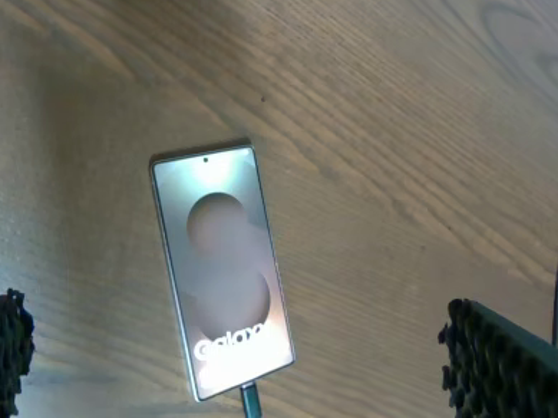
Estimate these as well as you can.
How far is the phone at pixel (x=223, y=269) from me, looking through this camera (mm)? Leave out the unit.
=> 322
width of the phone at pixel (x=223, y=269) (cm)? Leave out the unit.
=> 7.6
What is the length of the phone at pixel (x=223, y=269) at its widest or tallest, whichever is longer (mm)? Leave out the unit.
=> 160
